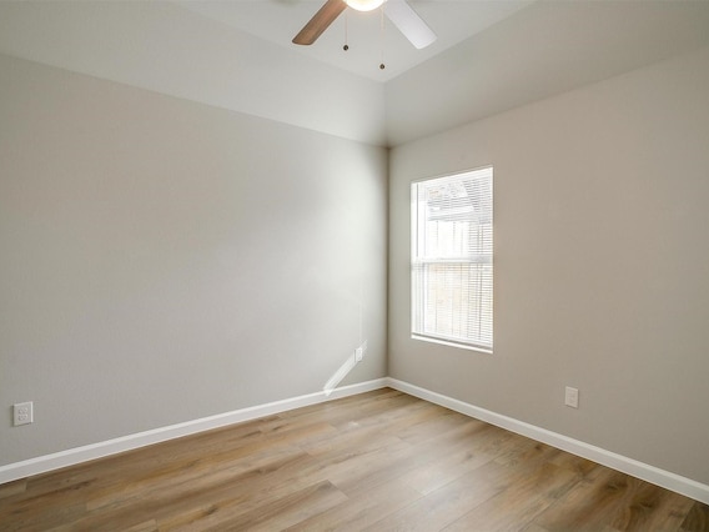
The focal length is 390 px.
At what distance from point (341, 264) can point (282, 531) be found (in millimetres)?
2284

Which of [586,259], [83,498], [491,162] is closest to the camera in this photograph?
[83,498]

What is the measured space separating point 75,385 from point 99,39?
2.12 m

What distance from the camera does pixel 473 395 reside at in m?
3.20

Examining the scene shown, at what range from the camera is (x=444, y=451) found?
8.55 ft

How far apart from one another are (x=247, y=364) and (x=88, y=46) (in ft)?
7.74

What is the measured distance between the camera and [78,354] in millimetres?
2497

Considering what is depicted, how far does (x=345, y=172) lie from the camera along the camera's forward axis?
3.73 m

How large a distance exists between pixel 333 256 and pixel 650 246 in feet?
7.95

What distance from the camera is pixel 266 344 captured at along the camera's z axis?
3256 mm

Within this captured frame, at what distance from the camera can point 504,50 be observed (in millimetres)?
2585

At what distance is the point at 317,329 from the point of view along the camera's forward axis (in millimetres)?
3554

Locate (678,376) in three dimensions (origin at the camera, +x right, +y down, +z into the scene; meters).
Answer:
(1.83, 0.62, 2.12)

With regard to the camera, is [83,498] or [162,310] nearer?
[83,498]

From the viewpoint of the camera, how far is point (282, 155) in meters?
3.32

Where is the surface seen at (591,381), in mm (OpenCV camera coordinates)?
(1551, 756, 2474)

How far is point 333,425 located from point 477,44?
9.91 feet

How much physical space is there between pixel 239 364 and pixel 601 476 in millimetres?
2585

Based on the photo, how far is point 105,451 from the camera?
8.47 feet

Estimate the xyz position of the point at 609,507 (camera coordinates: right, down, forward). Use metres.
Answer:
(1.33, 1.26, 1.96)

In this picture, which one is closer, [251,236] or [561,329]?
[561,329]

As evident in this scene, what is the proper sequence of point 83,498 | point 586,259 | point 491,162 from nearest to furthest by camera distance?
1. point 83,498
2. point 586,259
3. point 491,162

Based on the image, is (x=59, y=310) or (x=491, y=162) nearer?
(x=59, y=310)
